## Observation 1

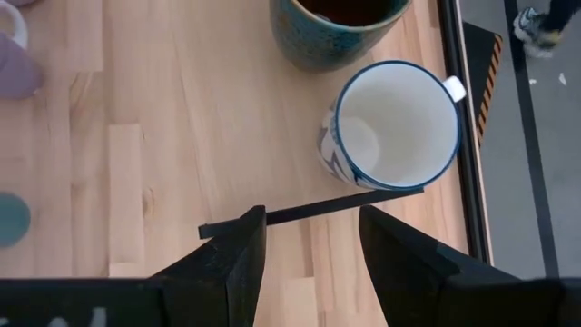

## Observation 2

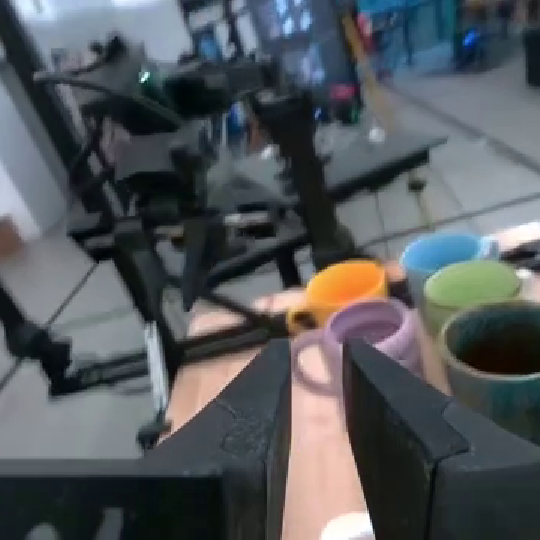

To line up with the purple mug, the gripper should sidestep right.
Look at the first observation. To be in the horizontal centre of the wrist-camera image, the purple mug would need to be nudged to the right.
